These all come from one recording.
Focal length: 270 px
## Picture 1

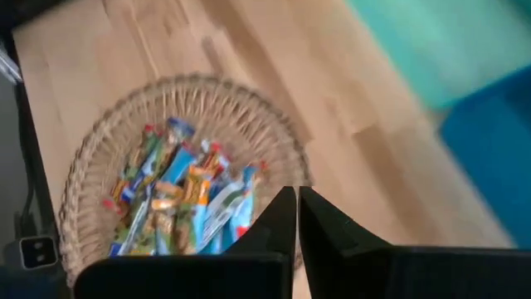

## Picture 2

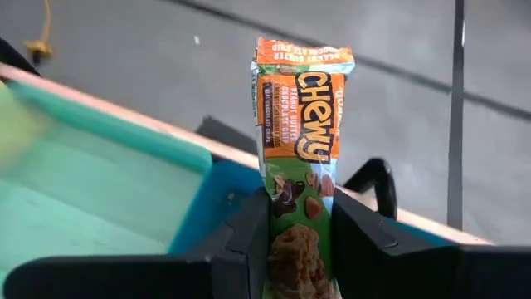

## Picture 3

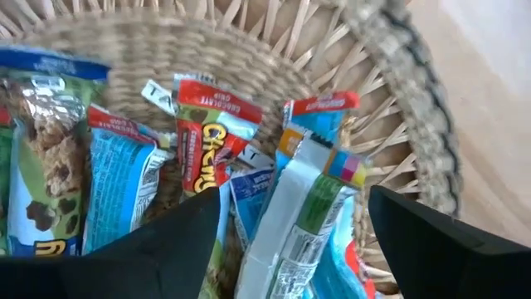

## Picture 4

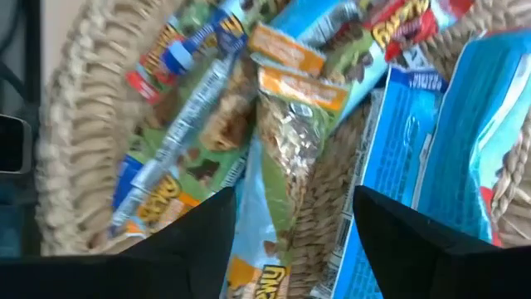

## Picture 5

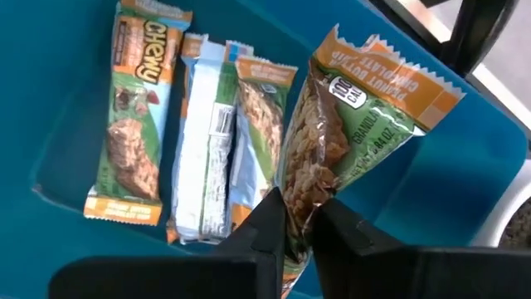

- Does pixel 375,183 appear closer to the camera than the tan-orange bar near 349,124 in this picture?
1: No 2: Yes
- 1
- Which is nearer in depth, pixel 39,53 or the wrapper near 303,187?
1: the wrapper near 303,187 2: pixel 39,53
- 1
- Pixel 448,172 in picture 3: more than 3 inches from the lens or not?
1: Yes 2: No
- 1
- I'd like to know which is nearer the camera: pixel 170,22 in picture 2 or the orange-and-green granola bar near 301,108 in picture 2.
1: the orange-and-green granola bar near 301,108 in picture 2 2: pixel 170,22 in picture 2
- 1
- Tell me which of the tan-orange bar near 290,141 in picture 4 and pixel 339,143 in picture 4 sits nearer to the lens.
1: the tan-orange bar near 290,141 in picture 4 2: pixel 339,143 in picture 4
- 1
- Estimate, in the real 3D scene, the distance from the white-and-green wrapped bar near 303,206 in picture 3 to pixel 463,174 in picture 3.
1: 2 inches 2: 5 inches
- 2
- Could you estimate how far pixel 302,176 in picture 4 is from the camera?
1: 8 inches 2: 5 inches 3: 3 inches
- 2
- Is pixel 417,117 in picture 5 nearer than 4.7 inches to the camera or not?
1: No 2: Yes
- 2
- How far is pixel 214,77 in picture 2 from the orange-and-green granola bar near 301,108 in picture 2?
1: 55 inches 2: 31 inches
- 1
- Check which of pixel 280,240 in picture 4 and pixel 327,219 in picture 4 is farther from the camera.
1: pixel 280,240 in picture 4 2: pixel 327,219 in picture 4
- 2
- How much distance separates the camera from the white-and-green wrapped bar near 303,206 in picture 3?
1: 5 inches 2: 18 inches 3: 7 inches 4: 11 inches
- 1
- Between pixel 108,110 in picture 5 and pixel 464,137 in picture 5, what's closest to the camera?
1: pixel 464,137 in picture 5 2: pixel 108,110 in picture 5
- 2
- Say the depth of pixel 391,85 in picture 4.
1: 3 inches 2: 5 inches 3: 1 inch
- 2
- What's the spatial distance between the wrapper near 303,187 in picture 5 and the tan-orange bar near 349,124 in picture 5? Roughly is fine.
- 1 inch.
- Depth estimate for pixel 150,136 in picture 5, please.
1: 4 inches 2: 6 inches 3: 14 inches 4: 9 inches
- 2
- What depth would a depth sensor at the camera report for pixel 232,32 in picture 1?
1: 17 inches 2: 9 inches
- 1
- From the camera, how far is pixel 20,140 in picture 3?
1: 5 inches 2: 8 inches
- 1
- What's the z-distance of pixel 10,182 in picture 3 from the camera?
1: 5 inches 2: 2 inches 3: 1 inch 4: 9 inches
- 1
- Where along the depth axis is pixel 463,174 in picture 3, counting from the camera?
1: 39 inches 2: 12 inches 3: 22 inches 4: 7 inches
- 4
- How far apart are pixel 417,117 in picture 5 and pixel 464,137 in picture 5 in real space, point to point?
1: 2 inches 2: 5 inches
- 2
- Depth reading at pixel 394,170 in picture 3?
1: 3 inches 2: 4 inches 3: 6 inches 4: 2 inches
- 3
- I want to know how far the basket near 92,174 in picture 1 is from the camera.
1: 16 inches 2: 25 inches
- 1
